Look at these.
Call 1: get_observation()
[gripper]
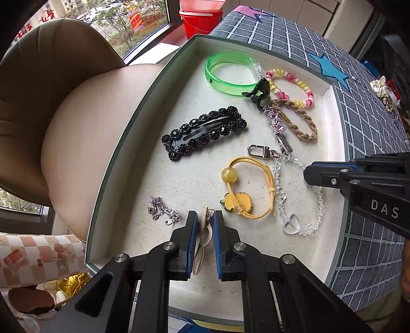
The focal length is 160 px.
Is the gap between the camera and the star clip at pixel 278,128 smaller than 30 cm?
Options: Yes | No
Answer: Yes
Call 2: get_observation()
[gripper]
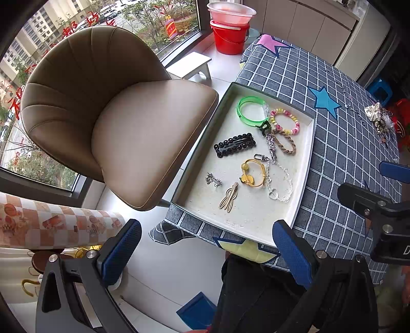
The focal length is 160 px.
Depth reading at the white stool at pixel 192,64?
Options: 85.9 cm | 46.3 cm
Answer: 85.9 cm
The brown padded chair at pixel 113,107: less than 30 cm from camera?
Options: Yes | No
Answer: No
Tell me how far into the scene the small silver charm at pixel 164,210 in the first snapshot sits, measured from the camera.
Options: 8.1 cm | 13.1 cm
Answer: 13.1 cm
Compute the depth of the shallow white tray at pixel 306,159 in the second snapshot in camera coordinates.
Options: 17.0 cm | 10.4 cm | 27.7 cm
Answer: 27.7 cm
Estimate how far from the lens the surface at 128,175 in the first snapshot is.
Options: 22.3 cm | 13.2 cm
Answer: 13.2 cm
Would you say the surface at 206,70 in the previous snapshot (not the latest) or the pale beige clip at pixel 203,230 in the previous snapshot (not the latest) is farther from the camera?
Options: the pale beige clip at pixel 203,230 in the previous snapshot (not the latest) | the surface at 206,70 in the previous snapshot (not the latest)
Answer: the surface at 206,70 in the previous snapshot (not the latest)
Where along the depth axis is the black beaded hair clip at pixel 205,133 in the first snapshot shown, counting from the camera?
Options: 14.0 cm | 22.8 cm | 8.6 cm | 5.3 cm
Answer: 14.0 cm
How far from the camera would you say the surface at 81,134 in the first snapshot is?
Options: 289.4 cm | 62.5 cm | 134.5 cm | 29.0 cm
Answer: 29.0 cm
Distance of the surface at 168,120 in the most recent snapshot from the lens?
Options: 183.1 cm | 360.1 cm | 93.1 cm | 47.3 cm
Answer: 47.3 cm
